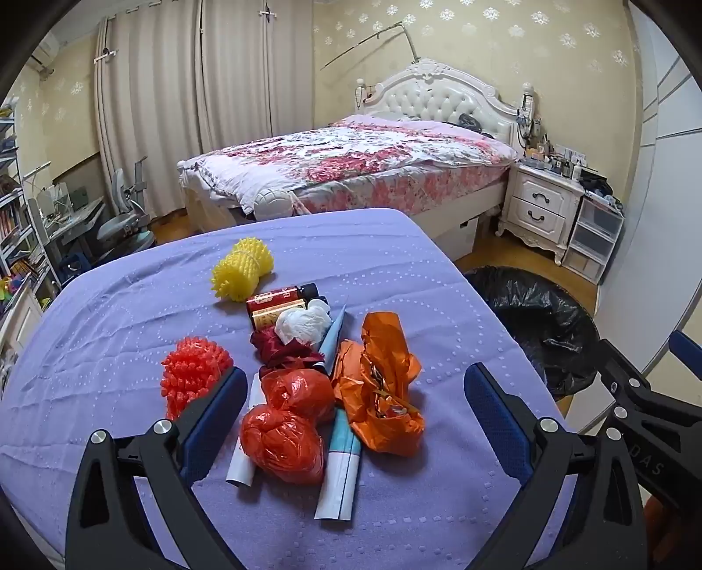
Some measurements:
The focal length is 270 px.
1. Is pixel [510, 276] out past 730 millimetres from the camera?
No
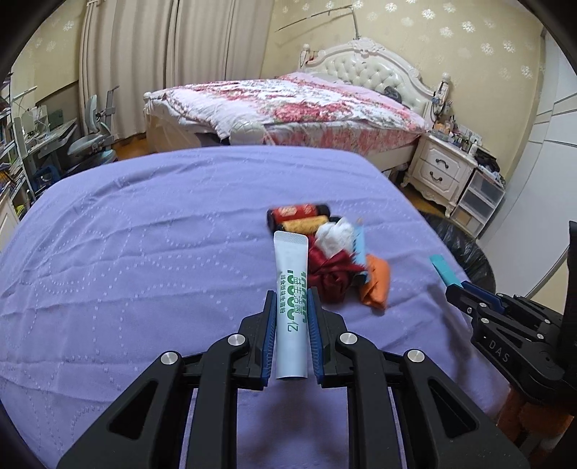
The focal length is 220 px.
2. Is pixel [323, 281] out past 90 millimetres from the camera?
Yes
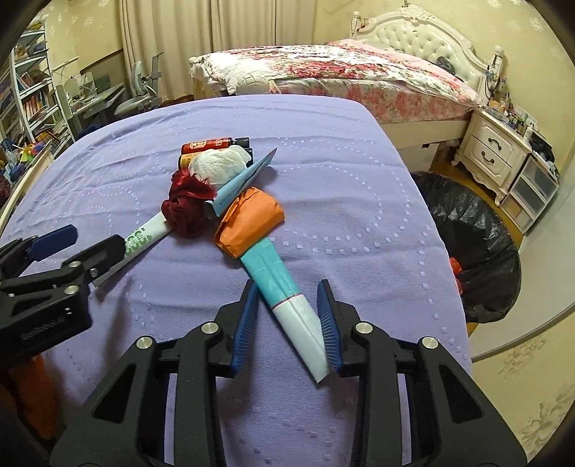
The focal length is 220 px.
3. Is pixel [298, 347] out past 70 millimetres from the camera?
Yes
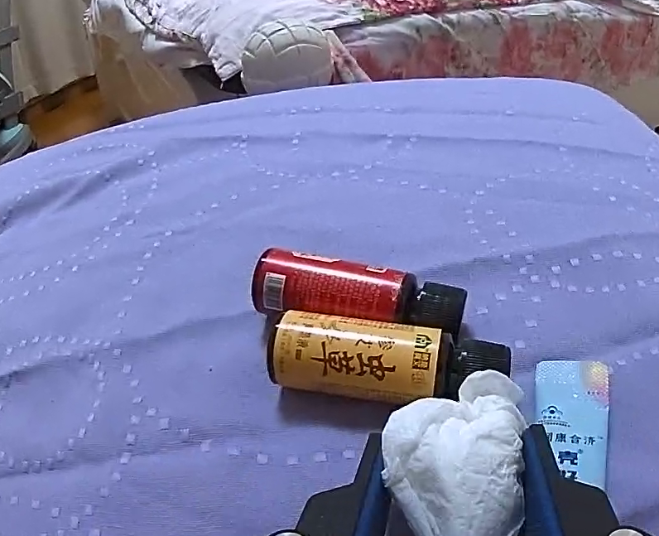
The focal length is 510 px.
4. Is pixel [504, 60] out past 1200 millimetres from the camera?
No
